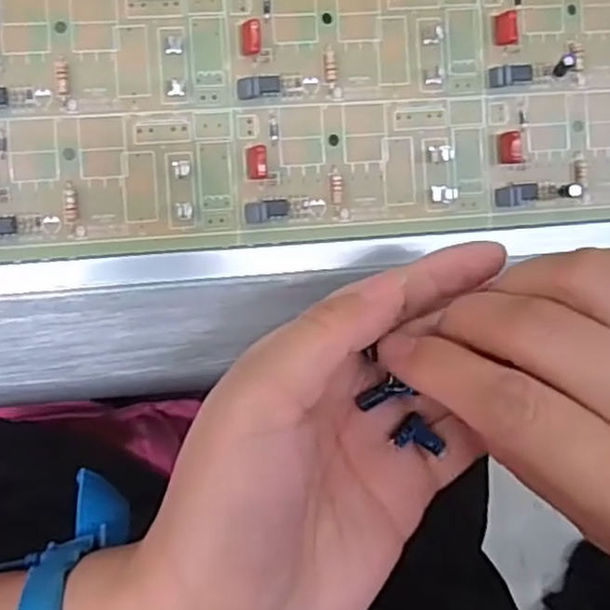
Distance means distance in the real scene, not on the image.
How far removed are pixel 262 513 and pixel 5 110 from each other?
0.154m

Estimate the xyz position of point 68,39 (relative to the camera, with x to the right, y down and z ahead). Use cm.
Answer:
(-8.2, -9.3, 22.1)

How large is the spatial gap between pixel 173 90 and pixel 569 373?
15.1cm

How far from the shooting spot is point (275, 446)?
18.1 cm

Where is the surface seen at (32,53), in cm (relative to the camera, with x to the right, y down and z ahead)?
(-9.4, -8.7, 21.8)

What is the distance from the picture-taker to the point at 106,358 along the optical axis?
232mm

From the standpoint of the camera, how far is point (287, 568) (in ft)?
0.633

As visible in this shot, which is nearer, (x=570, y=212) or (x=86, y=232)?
(x=86, y=232)

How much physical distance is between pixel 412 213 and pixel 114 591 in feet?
0.535

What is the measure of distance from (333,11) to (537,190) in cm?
10.4

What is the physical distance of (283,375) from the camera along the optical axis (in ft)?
0.603

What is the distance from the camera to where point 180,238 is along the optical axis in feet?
0.800

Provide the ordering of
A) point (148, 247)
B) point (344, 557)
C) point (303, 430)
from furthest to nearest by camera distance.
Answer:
point (148, 247)
point (344, 557)
point (303, 430)

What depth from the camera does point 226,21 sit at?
235 millimetres

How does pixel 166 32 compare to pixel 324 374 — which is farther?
pixel 166 32

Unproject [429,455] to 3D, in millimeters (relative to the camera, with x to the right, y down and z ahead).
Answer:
(36, 45, 230)

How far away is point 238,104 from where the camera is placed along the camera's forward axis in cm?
24.2

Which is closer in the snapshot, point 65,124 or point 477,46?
point 65,124

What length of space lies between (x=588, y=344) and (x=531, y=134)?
11.7 cm

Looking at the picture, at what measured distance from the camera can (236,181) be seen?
246 mm

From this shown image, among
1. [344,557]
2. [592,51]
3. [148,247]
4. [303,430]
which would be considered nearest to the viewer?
[303,430]

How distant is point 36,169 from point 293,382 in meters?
0.119

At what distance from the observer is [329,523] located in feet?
0.701
